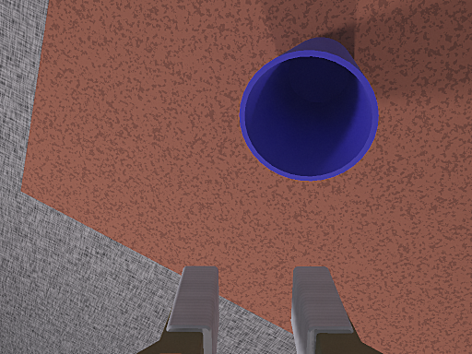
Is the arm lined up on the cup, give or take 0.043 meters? no
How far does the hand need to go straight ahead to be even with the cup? approx. 0.191 meters
